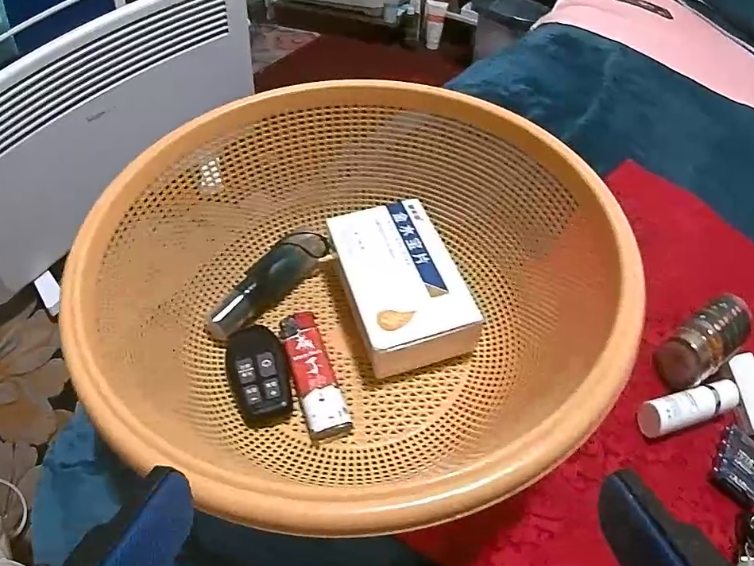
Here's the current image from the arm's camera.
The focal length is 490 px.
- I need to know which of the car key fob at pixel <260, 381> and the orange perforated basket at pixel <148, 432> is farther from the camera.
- The car key fob.
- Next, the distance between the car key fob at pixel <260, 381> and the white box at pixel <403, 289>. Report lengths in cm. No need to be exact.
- 9 cm.
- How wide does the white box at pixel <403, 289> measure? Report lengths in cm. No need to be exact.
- 6 cm.
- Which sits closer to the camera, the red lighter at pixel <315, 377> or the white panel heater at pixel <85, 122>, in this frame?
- The red lighter.
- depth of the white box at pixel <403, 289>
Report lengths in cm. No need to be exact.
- 27 cm.
